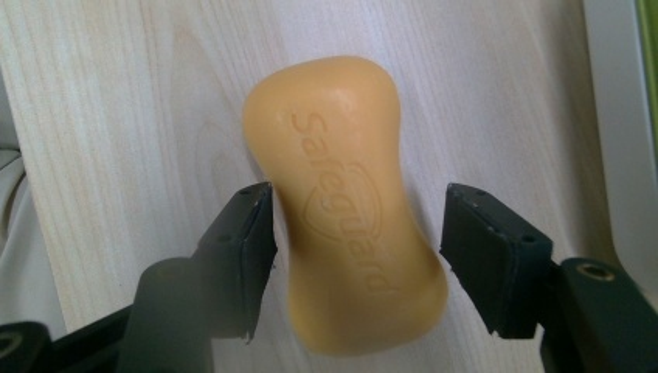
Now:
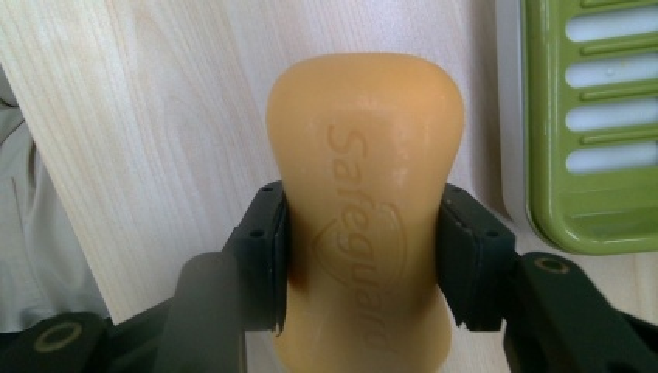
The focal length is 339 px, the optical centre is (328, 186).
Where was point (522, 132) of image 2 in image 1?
[653, 163]
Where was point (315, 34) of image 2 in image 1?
[381, 59]
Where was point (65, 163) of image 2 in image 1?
[61, 199]
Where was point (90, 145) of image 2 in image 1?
[97, 177]
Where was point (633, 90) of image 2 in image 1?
out of view
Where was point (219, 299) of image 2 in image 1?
on the gripper
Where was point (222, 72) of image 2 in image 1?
hidden
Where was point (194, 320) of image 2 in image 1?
on the gripper
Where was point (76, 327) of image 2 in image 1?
on the gripper
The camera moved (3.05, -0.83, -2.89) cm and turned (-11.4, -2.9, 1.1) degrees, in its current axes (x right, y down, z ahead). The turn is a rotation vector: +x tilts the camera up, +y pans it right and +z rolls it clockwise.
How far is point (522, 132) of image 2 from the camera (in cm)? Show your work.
Match in image 1: (653, 163)
Lens distortion: small
With the camera's turn undone = (653, 163) rotated by (11.4, 2.9, -1.1) degrees = (700, 83)
Shift in x = 700 - 522 = 178 px
Pixels from centre = 700 - 328 = 372 px
Depth = (focal length * move right - pixels from centre * move ahead) / shift = (339 * 3.05 - 372 * (-2.89)) / 178 = (1033.95 - (-1075.08)) / 178 = 2109.03 / 178 = 11.8 cm
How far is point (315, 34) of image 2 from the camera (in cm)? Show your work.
Match in image 1: (381, 59)
Lens distortion: small
With the camera's turn undone = (381, 59) rotated by (11.4, 2.9, -1.1) degrees = (402, -28)
Shift in x = 402 - 315 = 87 px
Pixels from centre = 402 - 328 = 74 px
Depth = (focal length * move right - pixels from centre * move ahead) / shift = (339 * 3.05 - 74 * (-2.89)) / 87 = (1033.95 - (-213.86)) / 87 = 1247.81 / 87 = 14.3 cm
